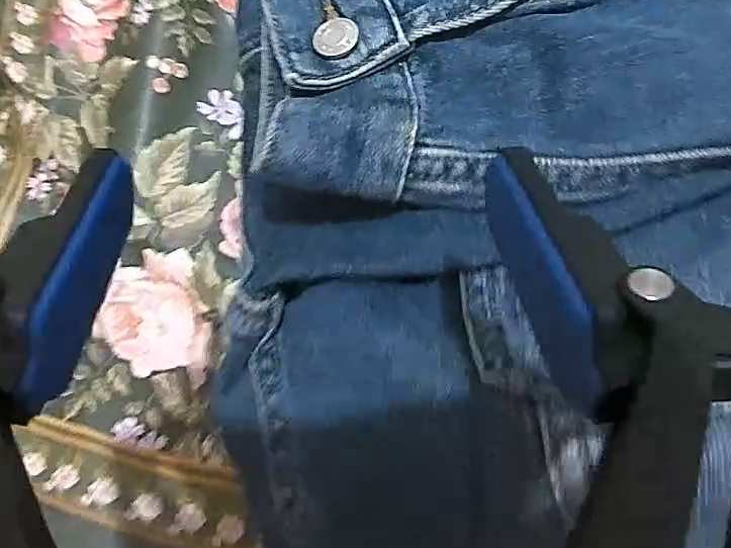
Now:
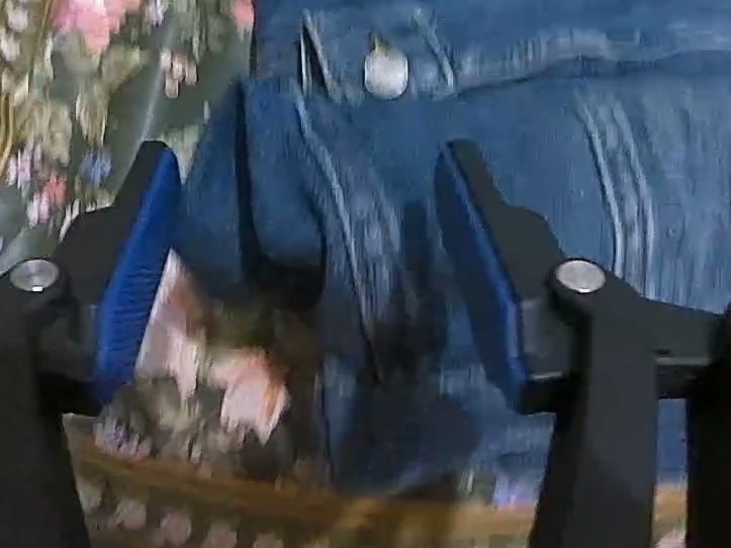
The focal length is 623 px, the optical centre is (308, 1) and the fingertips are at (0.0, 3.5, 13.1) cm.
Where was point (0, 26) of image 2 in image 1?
[6, 54]
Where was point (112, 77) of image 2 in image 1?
[110, 84]
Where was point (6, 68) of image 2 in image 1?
[18, 91]
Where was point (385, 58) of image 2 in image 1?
[335, 20]
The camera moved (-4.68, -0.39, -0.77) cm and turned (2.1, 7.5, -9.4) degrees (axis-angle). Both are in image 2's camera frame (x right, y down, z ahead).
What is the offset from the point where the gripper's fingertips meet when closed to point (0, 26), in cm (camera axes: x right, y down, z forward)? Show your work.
Same point in image 1: (6, 54)
Lens distortion: large, but it has little effect on this depth
Without the rotation = (6, 54) rotated by (-2.1, -7.5, 9.4) degrees = (-110, 21)
Disparity in x = -110 − 0 = -110 px
Pixels from centre = -110 − 308 = -418 px
Depth = (focal length × move right − pixels from centre × move ahead) / disparity = (623 × (-4.68) − (-418) × (-0.77)) / (-110) = (-2915.64 − 321.86) / (-110) = -3237.5 / (-110) = 29.4 cm
Right of the camera ≈ -15.9 cm
Down from the camera ≈ 1.3 cm
Offset = (right, down, depth) − fingertips = (-15.9, 1.3, 29.4) − (0.0, 3.5, 13.1) = (-15.9, -2.2, 16.3) cm
If I closed now, would that point be between the fingertips? no
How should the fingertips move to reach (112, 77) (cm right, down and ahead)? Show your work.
Same point in image 1: (110, 84)
Lens distortion: small
Without the rotation = (110, 84) rotated by (-2.1, -7.5, 9.4) degrees = (1, 70)
Disparity in x = 1 − 112 = -111 px
Pixels from centre = 1 − 308 = -307 px
Depth = (focal length × move right − pixels from centre × move ahead) / disparity = (623 × (-4.68) − (-307) × (-0.77)) / (-111) = (-2915.64 − 236.39) / (-111) = -3152.03 / (-111) = 28.4 cm
Right of the camera ≈ -9.3 cm
Down from the camera ≈ 3.6 cm
Offset = (right, down, depth) − fingertips = (-9.3, 3.6, 28.4) − (0.0, 3.5, 13.1) = (-9.3, 0.1, 15.3) cm
If I closed now, would that point be between the fingertips? no
